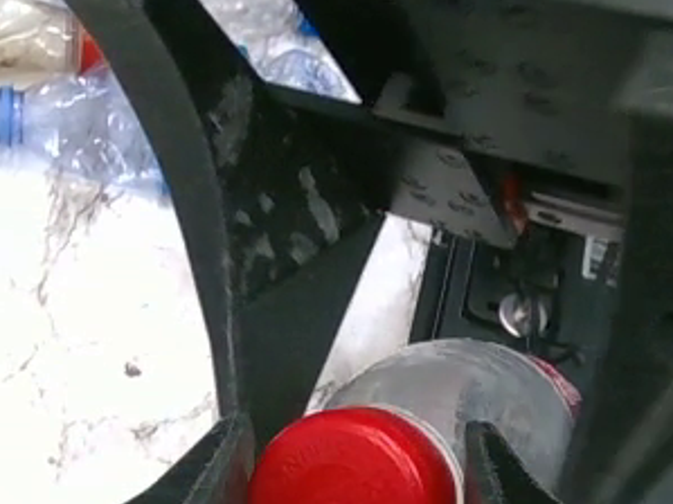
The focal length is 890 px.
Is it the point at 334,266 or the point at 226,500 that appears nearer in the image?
the point at 226,500

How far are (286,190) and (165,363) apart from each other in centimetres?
30.2

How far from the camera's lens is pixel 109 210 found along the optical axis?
50.6 centimetres

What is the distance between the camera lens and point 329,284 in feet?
0.683

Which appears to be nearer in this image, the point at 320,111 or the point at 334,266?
the point at 320,111

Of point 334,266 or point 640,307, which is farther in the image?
point 334,266

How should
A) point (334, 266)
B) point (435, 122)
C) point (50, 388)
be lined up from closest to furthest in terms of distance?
point (435, 122)
point (334, 266)
point (50, 388)

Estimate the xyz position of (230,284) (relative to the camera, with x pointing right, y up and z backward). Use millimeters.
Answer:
(-21, -7, -180)

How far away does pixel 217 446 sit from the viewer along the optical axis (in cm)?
12.8

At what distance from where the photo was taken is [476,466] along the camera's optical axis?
118mm

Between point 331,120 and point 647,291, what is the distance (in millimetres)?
81

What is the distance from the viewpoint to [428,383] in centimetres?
18.7

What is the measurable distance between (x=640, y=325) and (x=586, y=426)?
0.074 ft

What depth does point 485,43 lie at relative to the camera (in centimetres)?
13.5

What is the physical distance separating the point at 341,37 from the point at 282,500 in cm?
9.3

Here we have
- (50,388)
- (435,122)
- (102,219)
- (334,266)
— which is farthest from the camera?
(102,219)

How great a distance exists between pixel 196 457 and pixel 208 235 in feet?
0.208

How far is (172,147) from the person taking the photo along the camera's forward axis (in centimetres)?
17.1

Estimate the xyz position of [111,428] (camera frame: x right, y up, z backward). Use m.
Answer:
(-0.113, -0.089, -0.446)

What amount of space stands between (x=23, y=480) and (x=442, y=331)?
0.238 metres

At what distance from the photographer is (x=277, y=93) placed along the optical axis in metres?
0.182

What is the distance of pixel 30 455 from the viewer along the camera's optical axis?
0.432 metres

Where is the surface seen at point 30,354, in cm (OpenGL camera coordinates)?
(-15.5, -5.3, -45.6)
